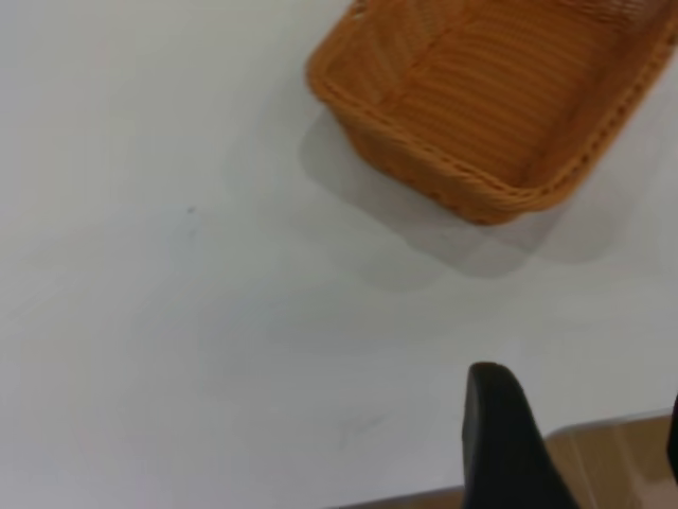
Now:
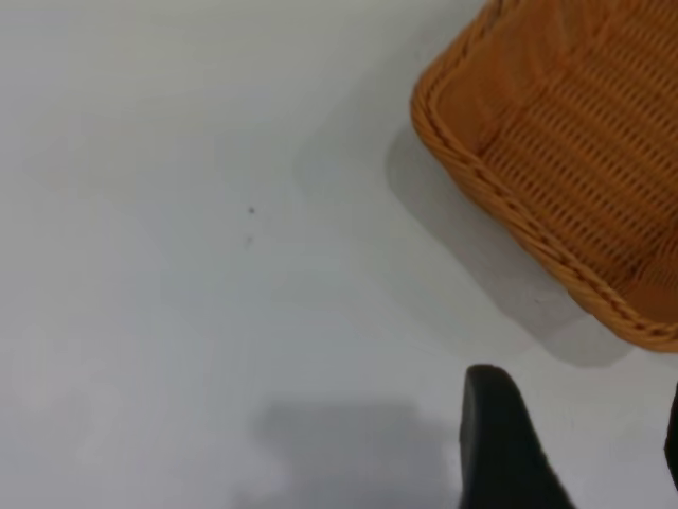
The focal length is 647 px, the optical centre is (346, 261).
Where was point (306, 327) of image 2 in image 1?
[253, 293]
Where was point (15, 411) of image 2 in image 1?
out of view
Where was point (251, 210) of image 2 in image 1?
[190, 211]
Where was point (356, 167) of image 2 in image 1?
[274, 164]
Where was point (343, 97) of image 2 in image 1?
[254, 116]
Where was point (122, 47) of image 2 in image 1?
[60, 111]
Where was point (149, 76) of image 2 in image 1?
[86, 128]
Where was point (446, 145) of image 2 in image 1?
[337, 99]
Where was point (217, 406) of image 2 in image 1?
[183, 374]
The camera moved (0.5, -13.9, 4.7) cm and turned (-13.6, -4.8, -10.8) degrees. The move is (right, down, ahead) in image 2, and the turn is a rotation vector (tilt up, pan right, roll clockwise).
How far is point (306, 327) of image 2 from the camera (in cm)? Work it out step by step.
Same point in image 1: (253, 293)
Lens distortion: small
With the camera's turn undone = (253, 293) rotated by (13.6, 4.8, 10.8) degrees = (317, 126)
Parallax in y = 126 - 327 = -201 px
Pixels from centre = 126 - 261 = -135 px
Depth = (focal length · move down - pixels from centre · move ahead) / parallax = (647 · (-13.9) - (-135) · 4.7) / (-201) = (-8993.3 - (-634.5)) / (-201) = -8358.8 / (-201) = 41.6 cm
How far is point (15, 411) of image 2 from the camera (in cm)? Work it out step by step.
Same point in image 1: out of view, so can't triangulate
Estimated depth ≈ 41.2 cm
